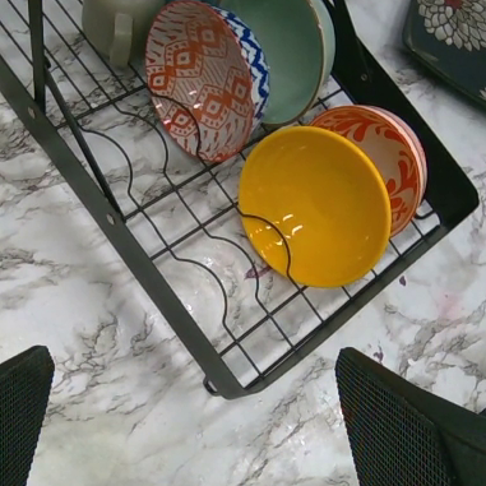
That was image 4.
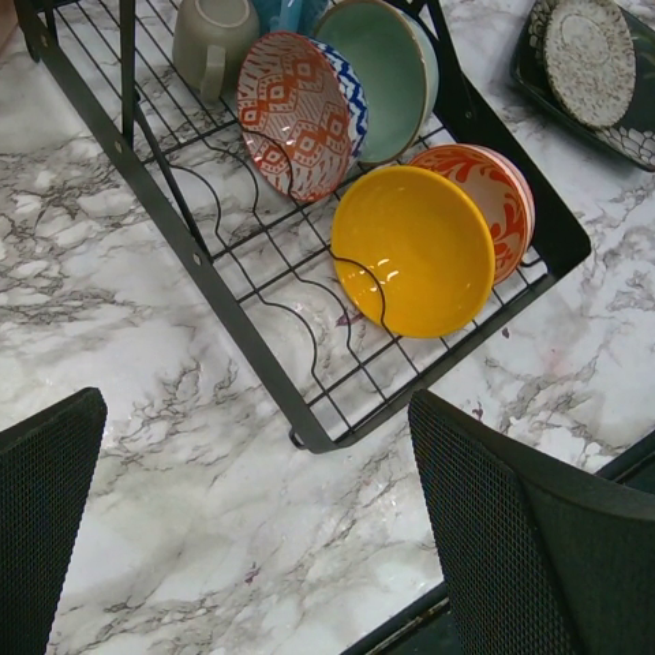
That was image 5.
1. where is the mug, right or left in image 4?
left
